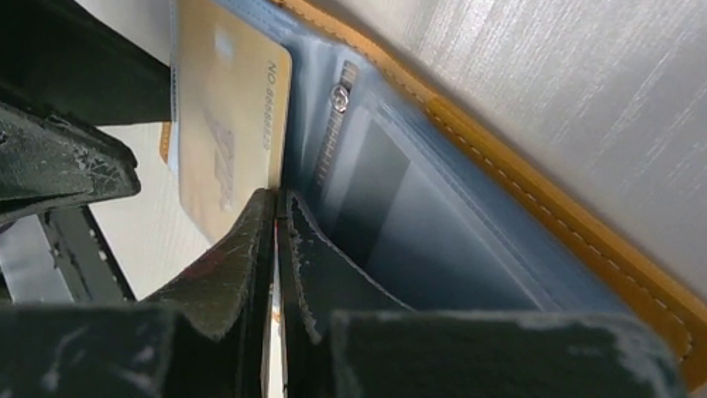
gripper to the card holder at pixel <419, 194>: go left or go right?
right
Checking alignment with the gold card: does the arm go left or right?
left
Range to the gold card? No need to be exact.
roughly 15 cm
